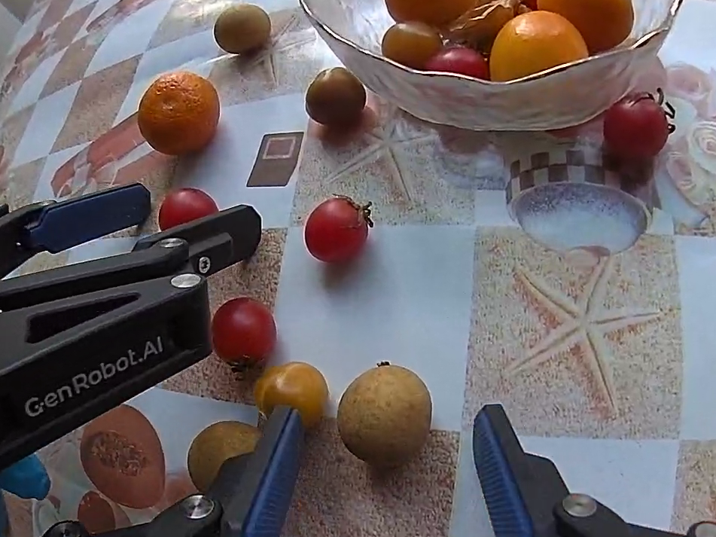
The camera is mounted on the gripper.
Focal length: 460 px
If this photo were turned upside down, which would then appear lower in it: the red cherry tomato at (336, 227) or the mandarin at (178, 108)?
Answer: the mandarin
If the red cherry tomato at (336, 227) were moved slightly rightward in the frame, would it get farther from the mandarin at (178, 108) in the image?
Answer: yes
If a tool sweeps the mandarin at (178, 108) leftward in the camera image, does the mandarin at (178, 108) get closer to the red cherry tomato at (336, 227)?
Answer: no
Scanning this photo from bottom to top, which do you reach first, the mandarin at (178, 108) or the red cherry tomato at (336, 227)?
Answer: the red cherry tomato
